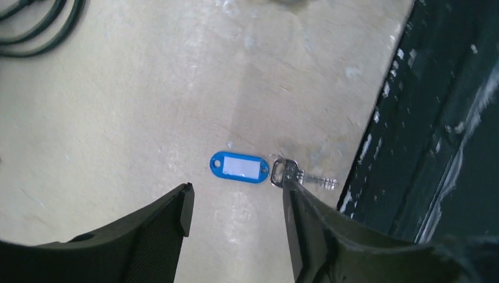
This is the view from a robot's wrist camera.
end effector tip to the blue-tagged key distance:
6.2 cm
